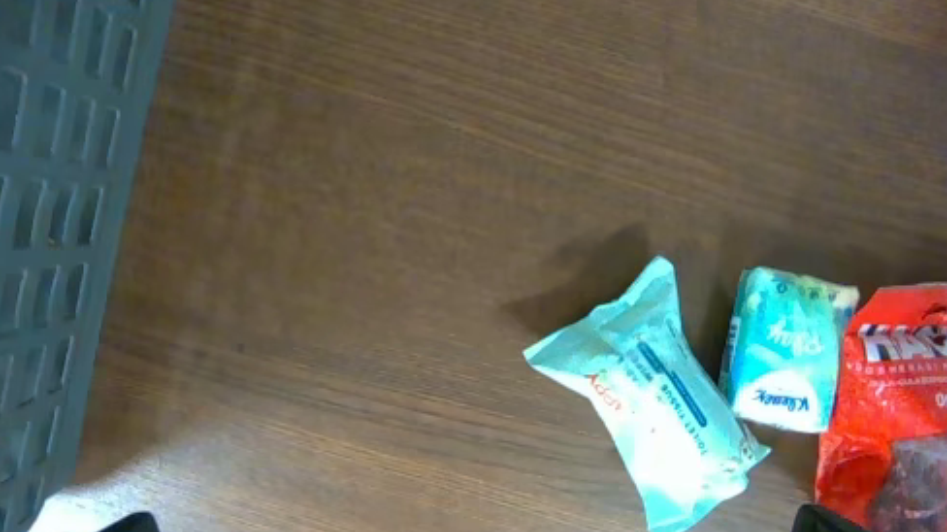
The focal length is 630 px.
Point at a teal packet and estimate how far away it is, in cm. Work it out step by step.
Pixel: (620, 358)
Edges: (596, 308), (729, 496)
Size in the image = sqrt((729 - 596)^2 + (496 - 308)^2) = 230 px
Physical size: about 11.4 cm
Distance = focal length * physical size / size in the image = 630 * 11.4 / 230 = 31.2 cm
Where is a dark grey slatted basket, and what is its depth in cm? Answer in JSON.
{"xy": [10, 55], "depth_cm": 21.2}
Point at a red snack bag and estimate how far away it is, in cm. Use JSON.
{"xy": [916, 437], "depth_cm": 30.5}
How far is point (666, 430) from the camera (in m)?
0.300
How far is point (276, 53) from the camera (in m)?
0.332
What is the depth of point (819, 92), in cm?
32.5
